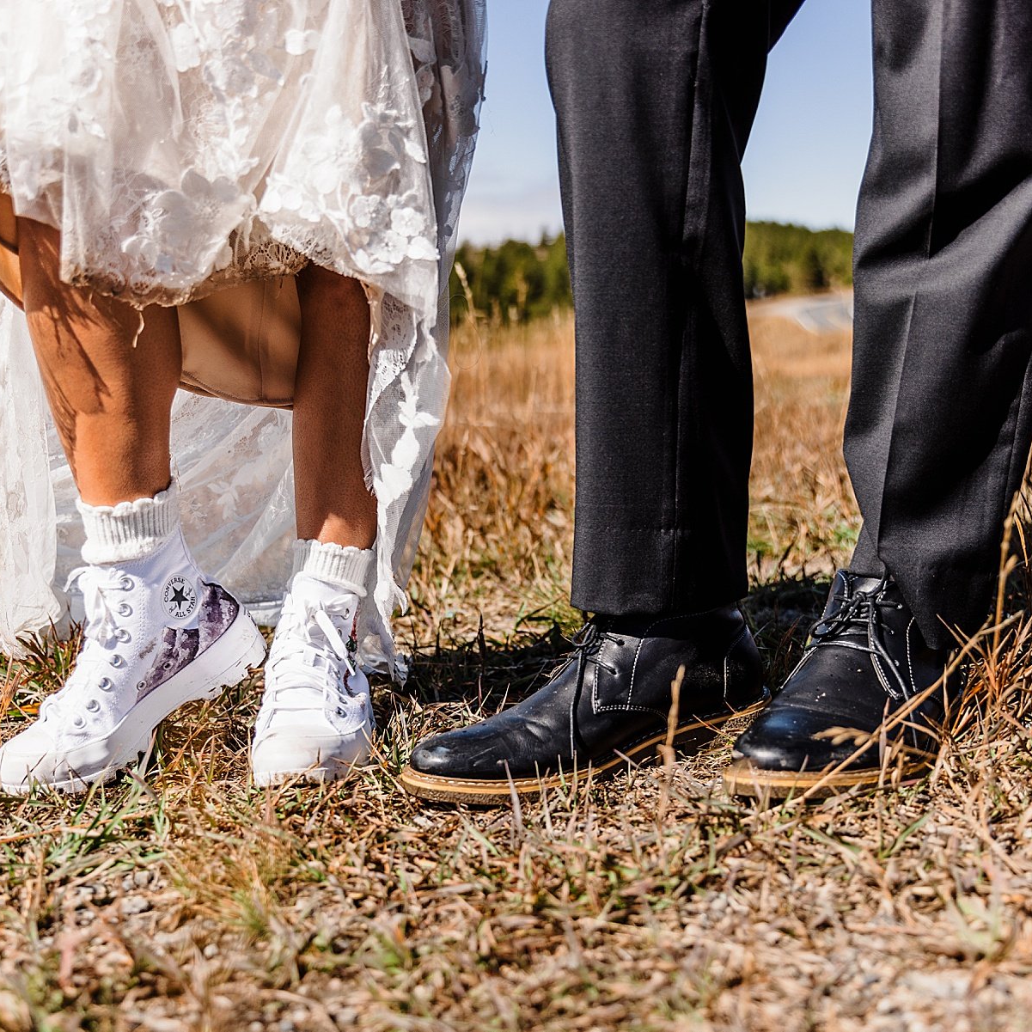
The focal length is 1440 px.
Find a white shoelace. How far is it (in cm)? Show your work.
Position in the image: (94, 639)
Endpoints: (73, 723), (112, 566)
Apparent size = √((112 - 73)² + (723 - 566)²) = 162 px
Real size ≈ 12.5 cm
Distance from the camera = focal length × real size / apparent size = 1440 × 12.5 / 162 = 111.1 cm
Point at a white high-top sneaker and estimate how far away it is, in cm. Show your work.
Position in the image: (132, 668)
Endpoints: (21, 792), (210, 582)
Apparent size = √((210 - 21)² + (792 - 582)²) = 283 px
Real size ≈ 22.0 cm
Distance from the camera = focal length × real size / apparent size = 1440 × 22.0 / 283 = 111.9 cm
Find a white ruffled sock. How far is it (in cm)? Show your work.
Position in the image: (129, 528)
Endpoints: (82, 546), (177, 508)
Apparent size = √((177 - 82)² + (546 - 508)²) = 102 px
Real size ≈ 7.8 cm
Distance from the camera = focal length × real size / apparent size = 1440 × 7.8 / 102 = 110.1 cm
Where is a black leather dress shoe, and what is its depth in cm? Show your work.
Position in the image: (601, 709)
Endpoints: (409, 790), (752, 644)
Apparent size = √((752 - 409)² + (790 - 644)²) = 373 px
Real size ≈ 28.9 cm
Distance from the camera = focal length × real size / apparent size = 1440 × 28.9 / 373 = 111.6 cm
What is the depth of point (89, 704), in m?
1.103
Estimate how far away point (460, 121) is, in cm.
118.0
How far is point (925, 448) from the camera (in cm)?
106.8
